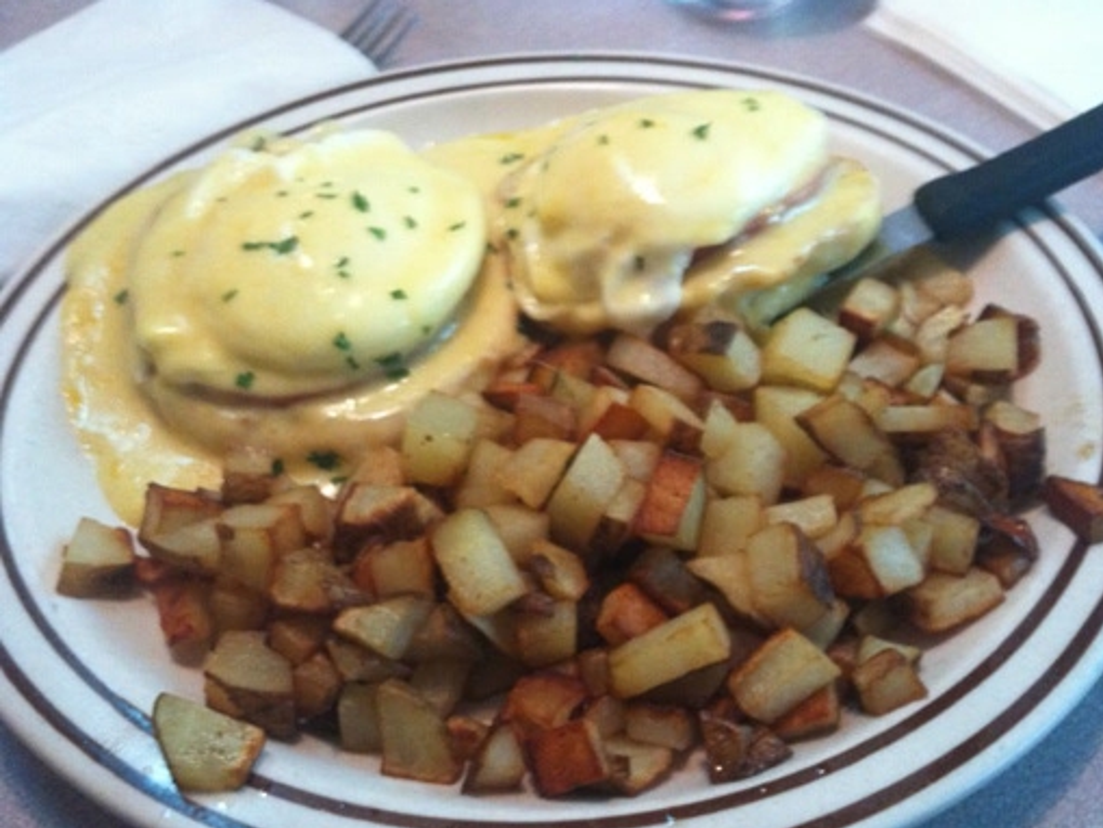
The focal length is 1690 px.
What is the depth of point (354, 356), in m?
0.439
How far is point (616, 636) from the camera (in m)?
0.378
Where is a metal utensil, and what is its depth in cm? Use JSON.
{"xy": [1052, 159], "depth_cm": 46.3}
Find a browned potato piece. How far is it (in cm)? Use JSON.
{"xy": [668, 651], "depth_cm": 36.9}
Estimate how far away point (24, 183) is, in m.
0.505
